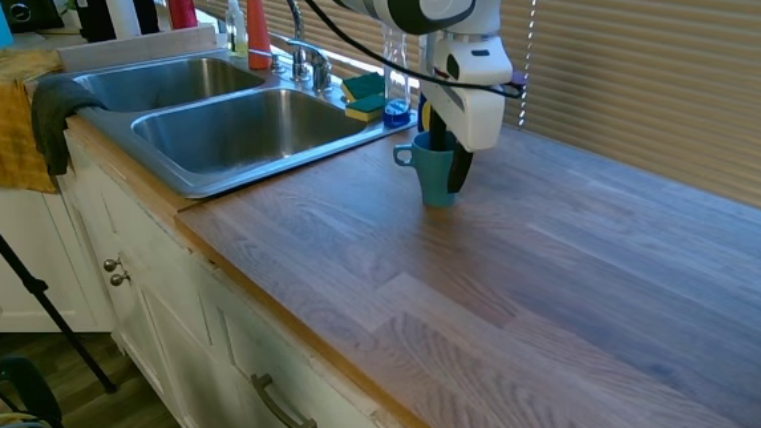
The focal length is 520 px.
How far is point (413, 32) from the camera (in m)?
0.536
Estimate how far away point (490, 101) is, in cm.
58.8
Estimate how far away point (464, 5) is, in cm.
53.5
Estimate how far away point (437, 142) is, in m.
0.752
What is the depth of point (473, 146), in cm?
61.1
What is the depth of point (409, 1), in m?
0.504
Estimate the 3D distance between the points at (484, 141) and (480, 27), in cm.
12.8
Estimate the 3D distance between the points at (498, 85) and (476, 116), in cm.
4.5
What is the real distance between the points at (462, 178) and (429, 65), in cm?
16.3
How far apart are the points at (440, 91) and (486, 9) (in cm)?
12.9
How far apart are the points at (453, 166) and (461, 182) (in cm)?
3.0
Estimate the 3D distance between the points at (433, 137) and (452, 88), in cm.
11.7
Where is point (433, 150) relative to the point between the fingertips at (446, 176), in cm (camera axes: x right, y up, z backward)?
-1.9, 3.8, -1.1
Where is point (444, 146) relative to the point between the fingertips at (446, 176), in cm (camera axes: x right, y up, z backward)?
-0.3, 4.3, -0.9
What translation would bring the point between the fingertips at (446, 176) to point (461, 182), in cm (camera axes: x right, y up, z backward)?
1.7, -1.2, 4.0
